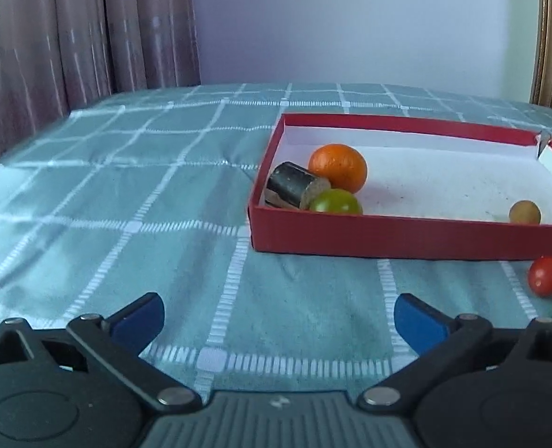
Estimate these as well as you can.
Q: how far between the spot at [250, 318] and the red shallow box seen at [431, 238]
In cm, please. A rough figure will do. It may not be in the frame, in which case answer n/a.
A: roughly 11 centimeters
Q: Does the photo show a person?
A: nope
